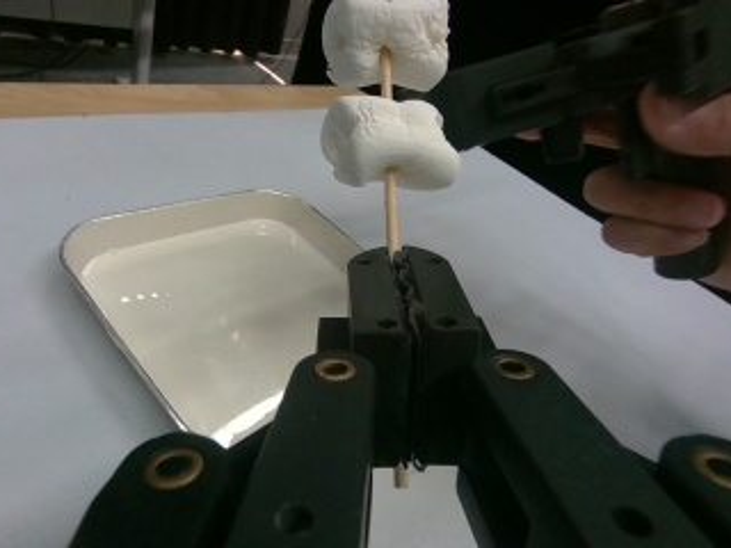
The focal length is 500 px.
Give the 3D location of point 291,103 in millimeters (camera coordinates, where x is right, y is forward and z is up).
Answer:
(-82, 539, 186)

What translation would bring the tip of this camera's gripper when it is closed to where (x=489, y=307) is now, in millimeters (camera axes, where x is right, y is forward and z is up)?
(78, 222, -15)

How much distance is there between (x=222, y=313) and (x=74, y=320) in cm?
6.6

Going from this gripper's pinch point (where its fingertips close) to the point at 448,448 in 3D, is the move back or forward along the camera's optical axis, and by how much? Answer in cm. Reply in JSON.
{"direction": "back", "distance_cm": 3.5}

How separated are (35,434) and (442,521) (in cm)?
15.8

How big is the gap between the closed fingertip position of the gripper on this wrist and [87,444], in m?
0.134

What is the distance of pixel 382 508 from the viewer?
197mm

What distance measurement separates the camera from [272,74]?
2345mm

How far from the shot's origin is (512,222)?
45.5 centimetres

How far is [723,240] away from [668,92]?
85mm

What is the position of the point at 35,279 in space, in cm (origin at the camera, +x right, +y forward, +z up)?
(-15.3, 22.4, -0.3)

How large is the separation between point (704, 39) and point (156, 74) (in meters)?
2.086

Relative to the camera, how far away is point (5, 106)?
1.179 feet

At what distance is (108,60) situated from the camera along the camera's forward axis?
6.023 feet

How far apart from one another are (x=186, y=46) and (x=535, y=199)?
81.77 inches

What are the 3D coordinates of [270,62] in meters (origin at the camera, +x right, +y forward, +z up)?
(-0.472, 2.439, 1.048)

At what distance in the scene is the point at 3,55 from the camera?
160.6cm

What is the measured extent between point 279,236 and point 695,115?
21.9 centimetres

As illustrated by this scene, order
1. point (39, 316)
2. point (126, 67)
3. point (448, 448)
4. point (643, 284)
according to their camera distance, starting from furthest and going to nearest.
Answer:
point (126, 67), point (643, 284), point (39, 316), point (448, 448)

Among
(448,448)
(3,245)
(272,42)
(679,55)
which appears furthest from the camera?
(272,42)

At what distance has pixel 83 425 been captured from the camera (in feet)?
0.590

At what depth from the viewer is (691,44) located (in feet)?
0.506

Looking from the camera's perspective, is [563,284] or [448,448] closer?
[448,448]

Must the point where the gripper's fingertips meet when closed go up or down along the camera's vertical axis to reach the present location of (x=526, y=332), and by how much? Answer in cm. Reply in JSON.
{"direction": "down", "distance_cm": 3.0}

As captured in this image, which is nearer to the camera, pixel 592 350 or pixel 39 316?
pixel 39 316

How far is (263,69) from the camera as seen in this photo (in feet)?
7.732

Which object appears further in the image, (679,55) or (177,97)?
(177,97)
